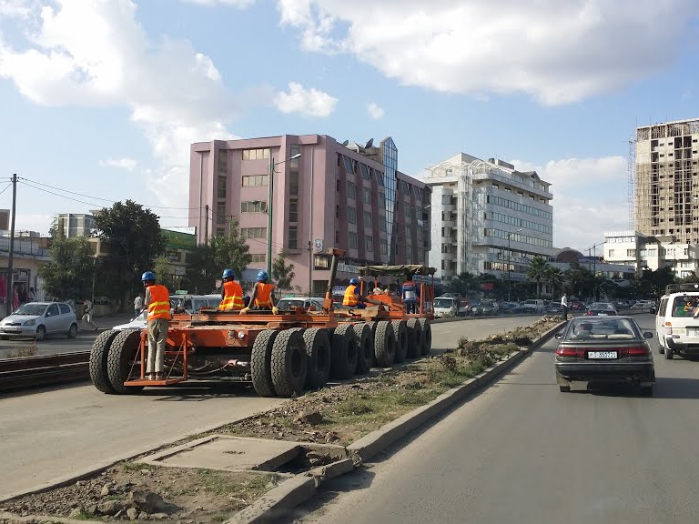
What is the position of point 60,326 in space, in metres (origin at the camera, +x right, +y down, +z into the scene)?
(-11.07, 2.46, 27.90)

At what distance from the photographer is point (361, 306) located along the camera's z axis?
58.7ft

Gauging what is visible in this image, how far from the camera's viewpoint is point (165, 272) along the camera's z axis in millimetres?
42705

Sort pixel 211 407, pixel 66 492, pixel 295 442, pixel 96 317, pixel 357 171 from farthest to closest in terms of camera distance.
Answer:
pixel 357 171 > pixel 96 317 > pixel 211 407 > pixel 295 442 > pixel 66 492

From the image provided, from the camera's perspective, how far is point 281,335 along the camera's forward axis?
1152cm

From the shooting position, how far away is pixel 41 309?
90.2ft

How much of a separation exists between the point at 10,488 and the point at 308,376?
672 centimetres

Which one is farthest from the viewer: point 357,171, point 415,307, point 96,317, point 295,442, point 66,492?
point 357,171

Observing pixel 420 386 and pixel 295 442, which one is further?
pixel 420 386

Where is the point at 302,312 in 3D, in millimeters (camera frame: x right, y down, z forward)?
(-887, 953, 13815)

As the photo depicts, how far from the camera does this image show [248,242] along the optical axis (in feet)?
232

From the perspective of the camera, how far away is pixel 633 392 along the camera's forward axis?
1274cm

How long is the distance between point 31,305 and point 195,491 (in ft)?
81.0

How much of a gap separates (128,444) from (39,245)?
144 feet

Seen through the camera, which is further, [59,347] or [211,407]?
[59,347]

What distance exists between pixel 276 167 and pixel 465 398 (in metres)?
60.7

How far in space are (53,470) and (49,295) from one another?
3473 cm

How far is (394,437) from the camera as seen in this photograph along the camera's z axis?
8.27 m

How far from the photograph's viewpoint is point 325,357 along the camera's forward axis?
13.0 meters

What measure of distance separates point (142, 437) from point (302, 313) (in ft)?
18.9

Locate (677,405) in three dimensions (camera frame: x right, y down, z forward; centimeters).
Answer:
(500, 218, 1125)

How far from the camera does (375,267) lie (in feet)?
68.6

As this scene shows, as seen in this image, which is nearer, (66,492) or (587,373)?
(66,492)
